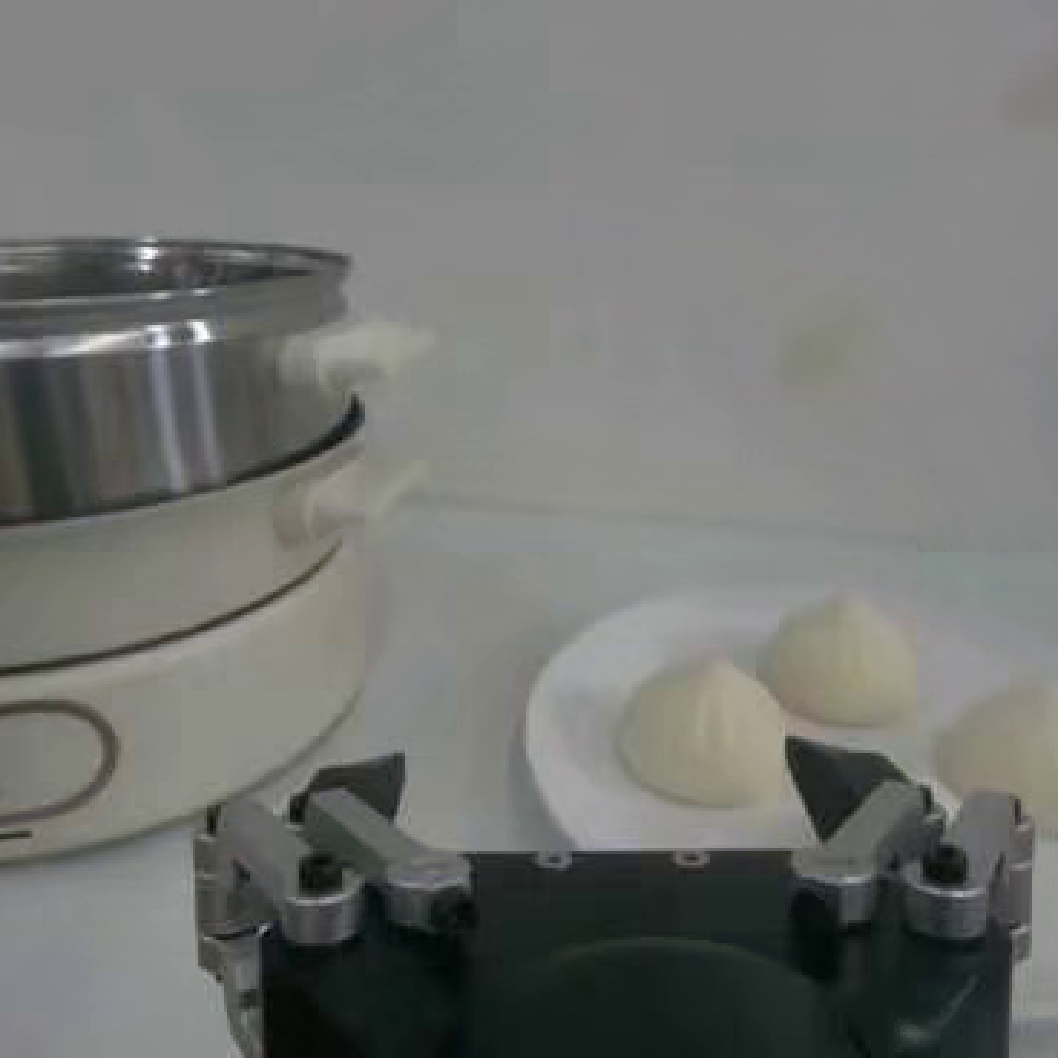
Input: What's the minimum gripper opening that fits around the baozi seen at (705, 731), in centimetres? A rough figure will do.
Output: 8
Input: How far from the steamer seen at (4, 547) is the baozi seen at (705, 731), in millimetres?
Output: 289
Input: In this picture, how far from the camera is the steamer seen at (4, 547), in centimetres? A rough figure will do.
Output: 32
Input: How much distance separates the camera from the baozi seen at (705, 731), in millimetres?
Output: 426
